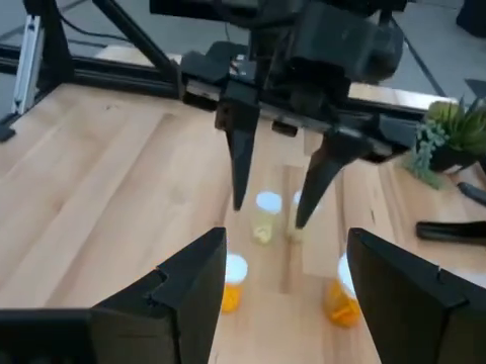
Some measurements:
> how much do i slide the jaws over and up or down so they're lined up on the small bottle @ column 236, row 263
Round it. Spell it out.
left: three centimetres and down: ten centimetres
> What is the forward (approach-axis) distance from the jaw tips to the small bottle @ column 236, row 263? Round it. Spell it out.
fourteen centimetres
